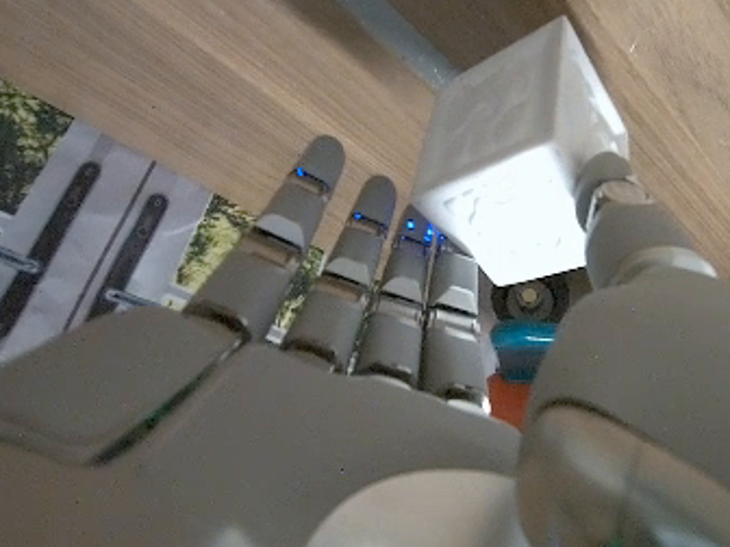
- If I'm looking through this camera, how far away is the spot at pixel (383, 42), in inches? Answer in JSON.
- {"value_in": 9}
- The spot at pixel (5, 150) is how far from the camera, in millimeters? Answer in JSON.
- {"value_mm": 372}
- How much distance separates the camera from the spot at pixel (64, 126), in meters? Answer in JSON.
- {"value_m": 0.39}
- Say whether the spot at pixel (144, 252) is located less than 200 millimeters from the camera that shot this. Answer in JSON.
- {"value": false}
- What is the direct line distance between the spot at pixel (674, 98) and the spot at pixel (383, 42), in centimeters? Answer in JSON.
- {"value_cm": 13}
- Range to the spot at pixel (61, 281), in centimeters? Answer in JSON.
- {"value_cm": 37}
